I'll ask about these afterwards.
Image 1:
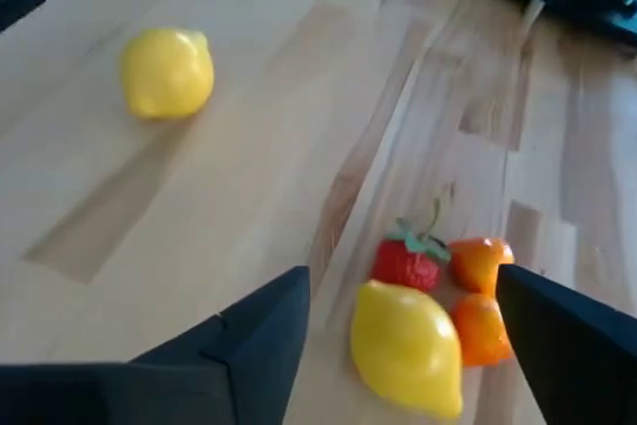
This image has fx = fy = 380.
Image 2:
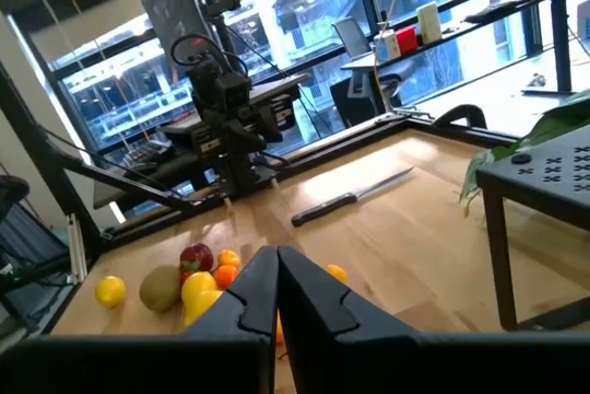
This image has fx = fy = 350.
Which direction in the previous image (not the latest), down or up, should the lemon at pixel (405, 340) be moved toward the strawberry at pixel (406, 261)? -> up
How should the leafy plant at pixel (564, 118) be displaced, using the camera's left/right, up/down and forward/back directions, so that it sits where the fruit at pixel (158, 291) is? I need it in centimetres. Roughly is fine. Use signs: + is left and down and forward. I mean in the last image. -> [35, 18, 19]
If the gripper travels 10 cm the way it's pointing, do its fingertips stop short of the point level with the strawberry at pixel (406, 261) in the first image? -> No.
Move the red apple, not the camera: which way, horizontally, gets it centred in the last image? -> right
